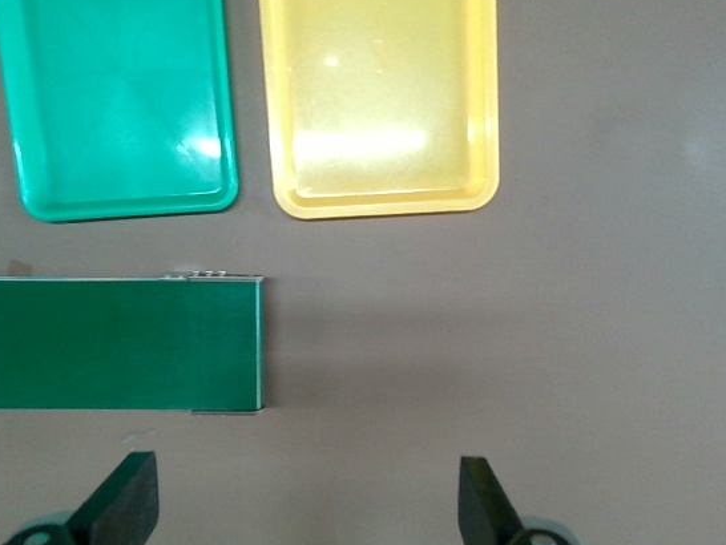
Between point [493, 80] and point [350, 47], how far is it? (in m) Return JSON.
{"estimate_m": 0.172}
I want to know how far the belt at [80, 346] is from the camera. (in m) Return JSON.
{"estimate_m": 0.560}
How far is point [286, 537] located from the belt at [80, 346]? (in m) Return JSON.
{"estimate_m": 0.365}
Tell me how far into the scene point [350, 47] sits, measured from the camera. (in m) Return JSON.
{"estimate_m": 0.607}
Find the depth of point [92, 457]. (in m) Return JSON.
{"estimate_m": 0.647}
